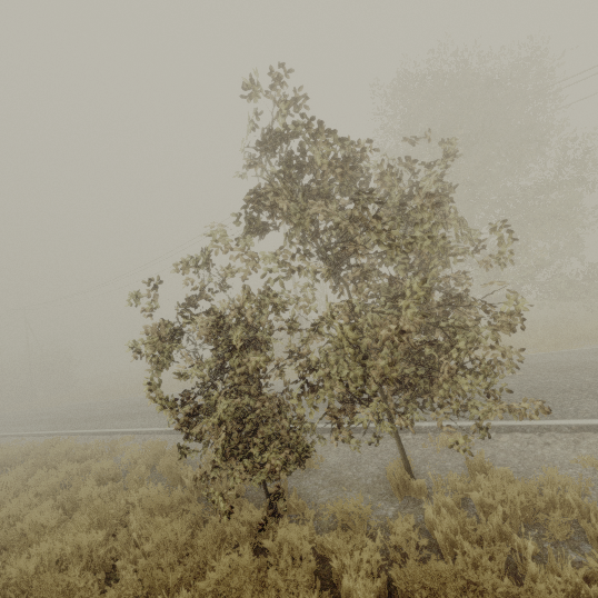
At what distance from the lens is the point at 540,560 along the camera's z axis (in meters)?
3.57

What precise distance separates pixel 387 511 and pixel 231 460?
7.51ft

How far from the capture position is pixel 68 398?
110 ft

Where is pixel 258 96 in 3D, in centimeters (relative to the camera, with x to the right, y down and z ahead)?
(-58, -280, 511)

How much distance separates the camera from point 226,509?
4223 millimetres

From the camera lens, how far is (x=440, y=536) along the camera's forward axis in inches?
150

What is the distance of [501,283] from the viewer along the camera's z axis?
504cm

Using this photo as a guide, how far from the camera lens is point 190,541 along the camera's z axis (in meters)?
4.66

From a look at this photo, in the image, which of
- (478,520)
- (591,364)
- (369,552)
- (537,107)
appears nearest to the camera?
(369,552)

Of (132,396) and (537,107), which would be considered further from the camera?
(132,396)

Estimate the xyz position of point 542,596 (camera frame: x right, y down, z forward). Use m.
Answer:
(2.09, 2.56, 2.99)

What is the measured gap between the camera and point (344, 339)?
4.02m

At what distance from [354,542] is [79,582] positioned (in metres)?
3.47

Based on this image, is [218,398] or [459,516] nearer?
[459,516]

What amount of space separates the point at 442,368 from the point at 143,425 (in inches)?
484

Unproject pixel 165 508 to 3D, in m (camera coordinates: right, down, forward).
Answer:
(-2.31, 3.61, 5.81)

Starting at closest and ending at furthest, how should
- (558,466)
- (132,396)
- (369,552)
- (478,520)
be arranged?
(369,552) < (478,520) < (558,466) < (132,396)

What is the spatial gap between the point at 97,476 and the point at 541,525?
8640 mm

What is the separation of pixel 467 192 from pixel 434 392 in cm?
1581

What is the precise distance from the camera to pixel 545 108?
1800 centimetres

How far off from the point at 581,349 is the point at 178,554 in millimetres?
13158

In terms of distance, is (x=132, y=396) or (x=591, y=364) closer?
(x=591, y=364)
